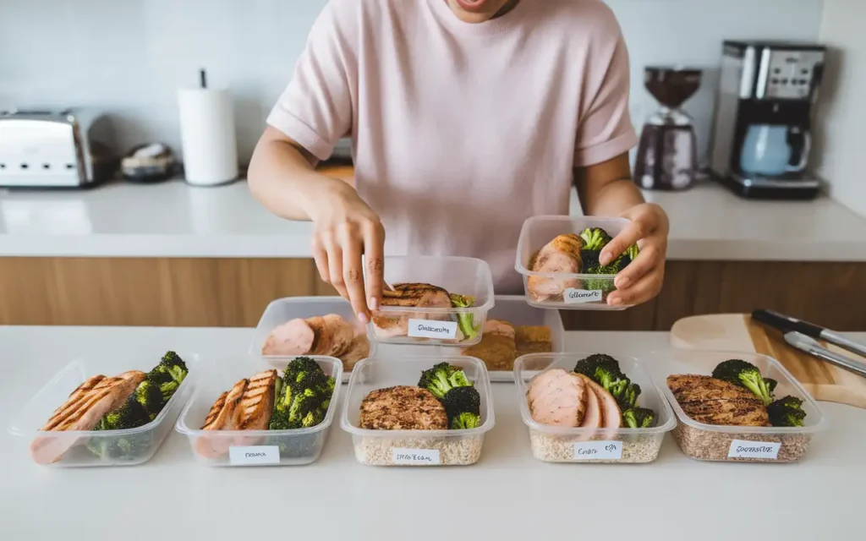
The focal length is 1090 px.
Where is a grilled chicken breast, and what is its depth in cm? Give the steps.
Position in the image: (83, 412)
Opposite edges: (32, 456), (139, 370)
Size in pixels = √((139 - 32)² + (456 - 370)²) = 137 px
Real size ≈ 13.5 cm
Distance from the camera = focal length × real size / size in pixels = 1090 × 13.5 / 137 = 107.4 cm
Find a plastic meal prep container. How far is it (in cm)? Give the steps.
Position in the image: (101, 439)
Opposite edges: (10, 433), (189, 395)
Size in pixels = √((189 - 10)² + (433 - 395)²) = 183 px
Real size ≈ 18.0 cm
Distance from the camera = focal length × real size / size in pixels = 1090 × 18.0 / 183 = 107.2 cm
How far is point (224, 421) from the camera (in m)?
1.055
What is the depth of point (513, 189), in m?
1.399
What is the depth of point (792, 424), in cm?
107.2
